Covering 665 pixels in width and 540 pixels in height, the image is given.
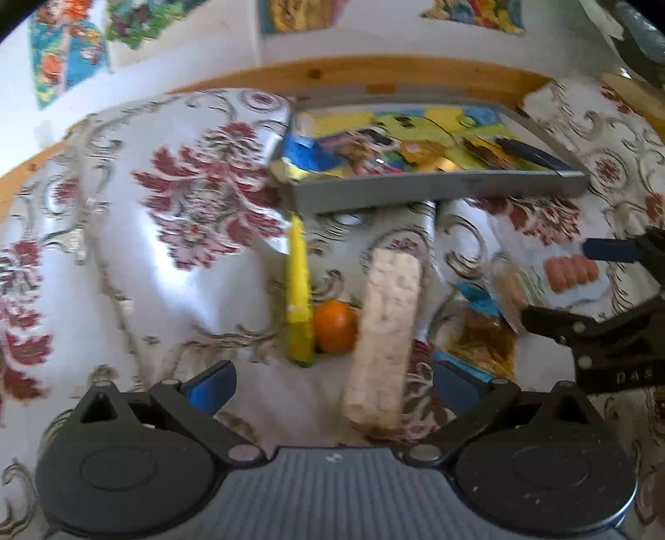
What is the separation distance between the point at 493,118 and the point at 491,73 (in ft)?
0.317

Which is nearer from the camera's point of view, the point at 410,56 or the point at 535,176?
the point at 535,176

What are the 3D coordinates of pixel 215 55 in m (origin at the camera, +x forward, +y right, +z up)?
(0.404, -0.215, 0.419)

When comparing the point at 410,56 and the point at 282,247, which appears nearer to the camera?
the point at 282,247

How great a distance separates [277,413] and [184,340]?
7.0 cm

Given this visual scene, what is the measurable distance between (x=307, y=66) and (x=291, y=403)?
474mm

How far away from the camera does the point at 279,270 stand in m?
0.251

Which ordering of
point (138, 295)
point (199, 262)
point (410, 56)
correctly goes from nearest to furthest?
point (138, 295), point (199, 262), point (410, 56)

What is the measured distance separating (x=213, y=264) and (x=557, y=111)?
20.12 inches

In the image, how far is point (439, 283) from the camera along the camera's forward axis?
22.8cm

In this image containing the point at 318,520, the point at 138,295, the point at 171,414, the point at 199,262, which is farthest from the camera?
the point at 199,262

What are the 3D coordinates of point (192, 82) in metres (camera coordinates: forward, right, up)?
(0.430, -0.263, 0.380)

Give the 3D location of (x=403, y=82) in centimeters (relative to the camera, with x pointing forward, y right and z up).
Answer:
(41.9, 11.3, 34.1)

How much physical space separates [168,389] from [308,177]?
8.52 inches

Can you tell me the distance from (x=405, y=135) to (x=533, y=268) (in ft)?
0.815

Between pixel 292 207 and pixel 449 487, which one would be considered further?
pixel 292 207

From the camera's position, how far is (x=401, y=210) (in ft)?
0.958

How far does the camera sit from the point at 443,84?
1.373 ft

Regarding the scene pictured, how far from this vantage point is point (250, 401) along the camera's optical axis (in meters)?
0.165

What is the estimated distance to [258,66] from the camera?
393 millimetres

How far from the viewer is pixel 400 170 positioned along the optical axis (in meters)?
0.318

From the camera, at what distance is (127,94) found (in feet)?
1.351

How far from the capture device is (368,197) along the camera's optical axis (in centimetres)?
27.1
